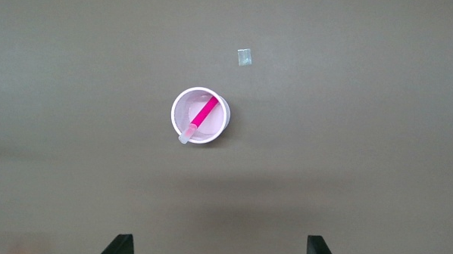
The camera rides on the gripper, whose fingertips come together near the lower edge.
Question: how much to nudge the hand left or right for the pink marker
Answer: 7.8 centimeters to the left

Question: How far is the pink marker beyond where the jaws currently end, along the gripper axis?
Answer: 31.0 centimeters

